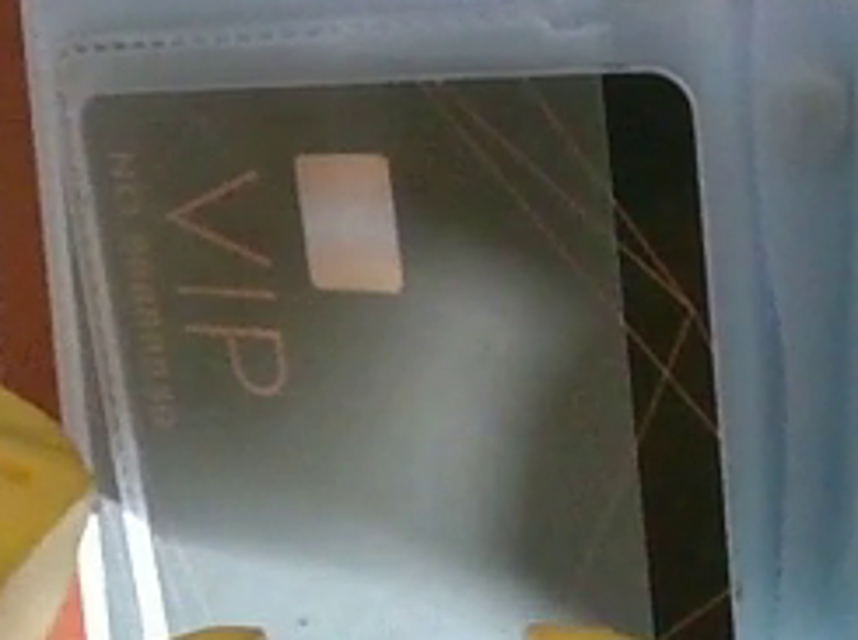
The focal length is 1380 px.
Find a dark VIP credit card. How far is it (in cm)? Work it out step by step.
Location: (407, 306)
Opposite edges: (394, 86), (414, 568)
Size in the image = sqrt((414 - 394)^2 + (568 - 86)^2) = 482 px
Actual size ≈ 3.9 cm
Depth = focal length * actual size / size in the image = 1380 * 3.9 / 482 = 11.2 cm
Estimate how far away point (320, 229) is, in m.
0.109
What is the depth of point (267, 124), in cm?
11.0
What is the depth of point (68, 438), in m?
0.130
